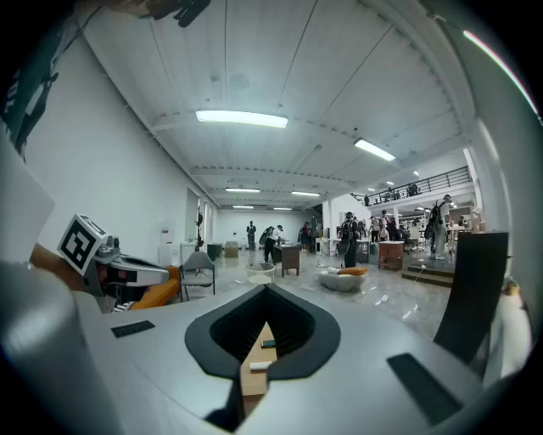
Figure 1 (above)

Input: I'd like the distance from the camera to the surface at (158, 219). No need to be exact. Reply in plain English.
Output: 2.1 m or so.
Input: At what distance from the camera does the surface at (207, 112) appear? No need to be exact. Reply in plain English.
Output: That's 1.2 m.
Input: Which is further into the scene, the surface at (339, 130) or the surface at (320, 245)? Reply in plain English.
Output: The surface at (320, 245) is more distant.
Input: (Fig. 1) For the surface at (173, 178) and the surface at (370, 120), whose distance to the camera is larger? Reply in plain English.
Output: The surface at (173, 178) is deeper.
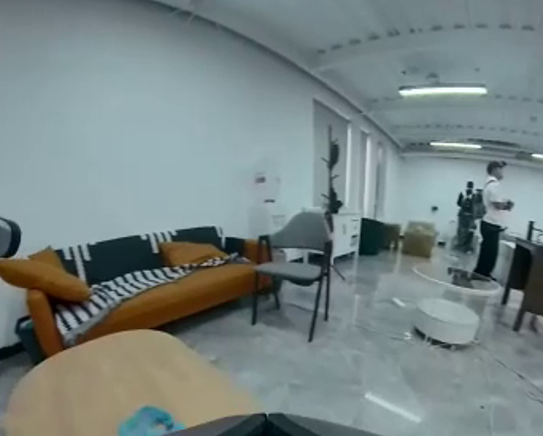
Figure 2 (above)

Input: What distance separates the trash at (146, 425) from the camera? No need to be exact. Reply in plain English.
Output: 0.3 m.
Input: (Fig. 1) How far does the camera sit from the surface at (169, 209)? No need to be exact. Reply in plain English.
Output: Somewhere near 2.5 m.
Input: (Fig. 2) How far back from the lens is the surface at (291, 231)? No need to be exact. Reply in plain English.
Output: About 1.8 m.
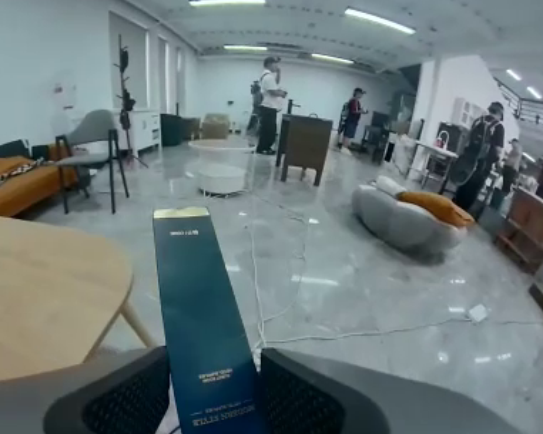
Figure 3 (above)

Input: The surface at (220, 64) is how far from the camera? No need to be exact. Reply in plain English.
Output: Close to 5.3 m.
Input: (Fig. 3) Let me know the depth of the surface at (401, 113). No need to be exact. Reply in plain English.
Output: Close to 5.5 m.
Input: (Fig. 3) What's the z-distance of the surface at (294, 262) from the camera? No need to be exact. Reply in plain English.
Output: It's 1.2 m away.
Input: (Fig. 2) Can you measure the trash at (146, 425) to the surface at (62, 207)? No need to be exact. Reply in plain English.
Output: 1.7 m or so.
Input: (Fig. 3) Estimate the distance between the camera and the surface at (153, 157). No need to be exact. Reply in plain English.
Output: Around 3.2 m.
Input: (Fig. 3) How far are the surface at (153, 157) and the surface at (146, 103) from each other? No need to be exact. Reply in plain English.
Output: It comes to 1.6 m.
